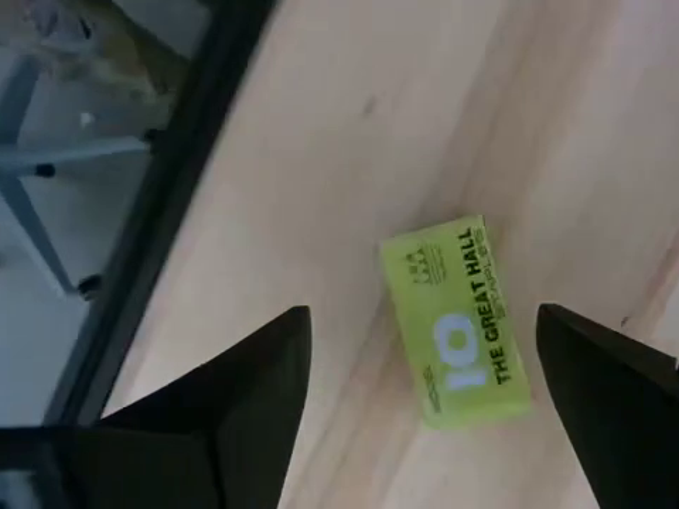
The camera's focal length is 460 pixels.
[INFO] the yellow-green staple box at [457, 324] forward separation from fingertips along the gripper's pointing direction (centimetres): 0.8
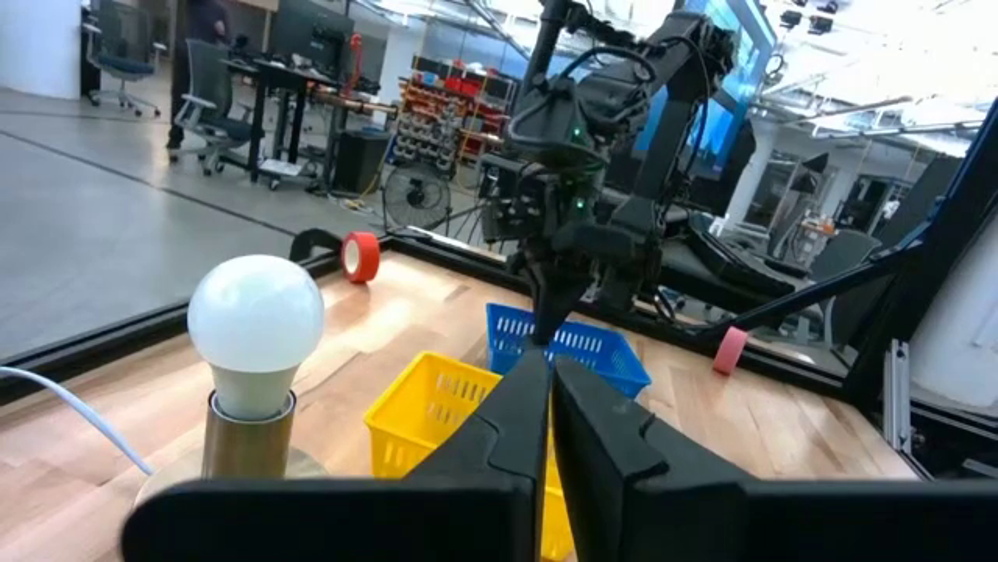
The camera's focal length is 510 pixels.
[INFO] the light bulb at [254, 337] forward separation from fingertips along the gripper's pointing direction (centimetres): 9.3
